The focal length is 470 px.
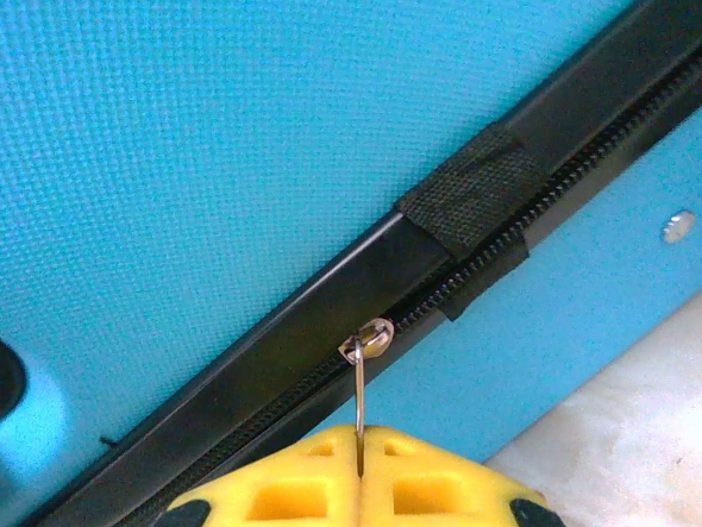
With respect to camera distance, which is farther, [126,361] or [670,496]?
[670,496]

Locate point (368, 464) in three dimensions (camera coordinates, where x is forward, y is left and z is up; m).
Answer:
(0.073, -0.003, -0.032)

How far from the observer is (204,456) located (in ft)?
0.327

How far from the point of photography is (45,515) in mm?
97

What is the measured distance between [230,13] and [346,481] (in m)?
0.068

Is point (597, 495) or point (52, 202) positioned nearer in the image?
point (52, 202)

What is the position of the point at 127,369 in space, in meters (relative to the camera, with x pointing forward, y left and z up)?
(0.090, 0.043, -0.020)

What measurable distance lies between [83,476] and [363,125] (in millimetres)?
90

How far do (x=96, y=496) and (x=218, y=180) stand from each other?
0.072 m

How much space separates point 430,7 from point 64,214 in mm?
64

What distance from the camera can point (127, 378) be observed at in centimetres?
9.1

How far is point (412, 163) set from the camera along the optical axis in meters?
0.085

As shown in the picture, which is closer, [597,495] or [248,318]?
[248,318]

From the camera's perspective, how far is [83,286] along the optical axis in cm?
7.9

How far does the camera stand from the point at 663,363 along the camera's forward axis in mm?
156

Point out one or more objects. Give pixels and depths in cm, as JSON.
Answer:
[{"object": "black fabric strap", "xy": [472, 202], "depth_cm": 8.7}, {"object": "luggage", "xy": [188, 139], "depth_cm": 7.2}]

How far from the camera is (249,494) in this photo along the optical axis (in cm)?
6.6

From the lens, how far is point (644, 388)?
15.5 centimetres
